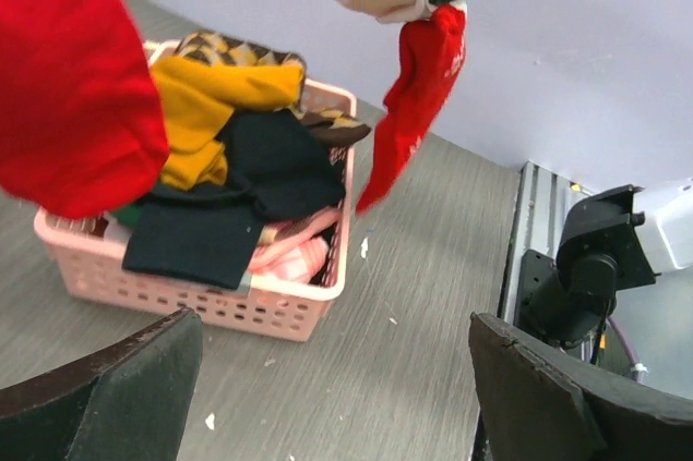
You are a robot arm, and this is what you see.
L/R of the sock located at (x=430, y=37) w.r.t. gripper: Right.
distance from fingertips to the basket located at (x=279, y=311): 21.0 cm.
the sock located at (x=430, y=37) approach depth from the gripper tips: 14.3 cm.
